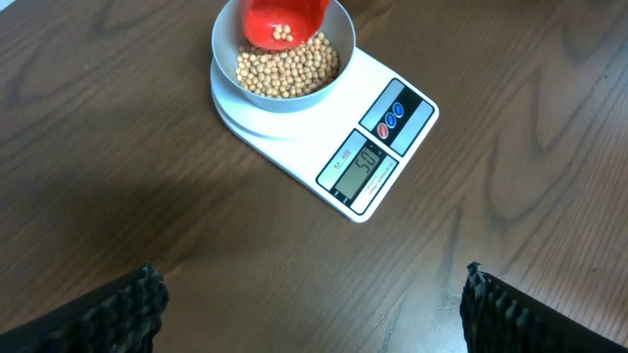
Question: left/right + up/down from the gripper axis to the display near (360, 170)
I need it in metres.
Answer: It's 0.043 metres to the right and 0.057 metres down.

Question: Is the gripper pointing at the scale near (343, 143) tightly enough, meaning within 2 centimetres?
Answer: No.

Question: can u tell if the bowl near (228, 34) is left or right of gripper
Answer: Left for the bowl near (228, 34).

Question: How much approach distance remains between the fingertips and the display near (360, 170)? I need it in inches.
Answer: Looks like 8.2 inches.

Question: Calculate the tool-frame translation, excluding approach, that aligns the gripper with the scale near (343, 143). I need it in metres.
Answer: In the gripper's frame, pointing the fingers straight at the scale near (343, 143) calls for a shift of 0.027 metres to the right and 0.035 metres down.

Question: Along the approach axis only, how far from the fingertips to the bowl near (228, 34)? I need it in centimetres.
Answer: I'd say 23.9 centimetres.

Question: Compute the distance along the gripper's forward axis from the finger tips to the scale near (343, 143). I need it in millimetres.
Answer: Close to 221 millimetres.

